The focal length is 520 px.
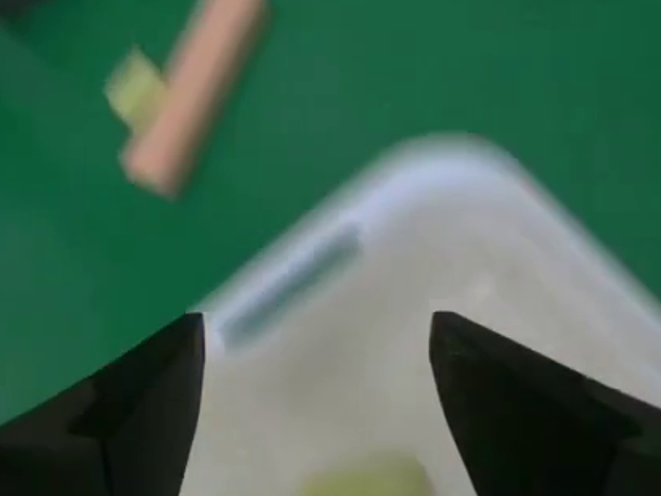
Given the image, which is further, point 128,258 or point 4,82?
point 4,82

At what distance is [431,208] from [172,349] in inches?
6.28

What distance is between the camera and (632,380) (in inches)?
7.23

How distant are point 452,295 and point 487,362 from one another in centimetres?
12.7

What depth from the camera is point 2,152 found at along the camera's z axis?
0.341 meters

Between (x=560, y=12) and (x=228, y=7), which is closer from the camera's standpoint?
(x=560, y=12)

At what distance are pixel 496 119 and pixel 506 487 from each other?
0.175 m

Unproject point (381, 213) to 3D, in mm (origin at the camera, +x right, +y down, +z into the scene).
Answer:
(21, -15, 230)

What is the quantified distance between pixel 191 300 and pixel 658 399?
19.0 cm

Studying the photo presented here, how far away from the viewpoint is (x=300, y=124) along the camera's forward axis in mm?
259

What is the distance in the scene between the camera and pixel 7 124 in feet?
1.143

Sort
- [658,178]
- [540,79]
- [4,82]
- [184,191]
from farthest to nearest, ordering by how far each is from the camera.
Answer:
[4,82] → [184,191] → [540,79] → [658,178]

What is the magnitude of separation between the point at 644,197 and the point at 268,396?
6.44 inches

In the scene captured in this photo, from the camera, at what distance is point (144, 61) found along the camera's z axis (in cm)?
31.2

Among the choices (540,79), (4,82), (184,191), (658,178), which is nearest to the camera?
(658,178)

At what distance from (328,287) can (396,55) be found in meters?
0.116

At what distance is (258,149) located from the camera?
0.264 metres

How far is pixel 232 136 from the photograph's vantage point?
0.272 metres

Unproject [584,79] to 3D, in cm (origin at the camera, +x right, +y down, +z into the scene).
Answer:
(10.0, -6.7, 21.8)

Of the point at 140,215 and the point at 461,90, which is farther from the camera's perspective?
the point at 140,215

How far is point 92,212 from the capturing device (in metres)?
0.294

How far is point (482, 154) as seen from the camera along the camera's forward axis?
22.3 cm

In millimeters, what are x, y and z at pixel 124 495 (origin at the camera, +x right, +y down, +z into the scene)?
(-25, 30, 61)
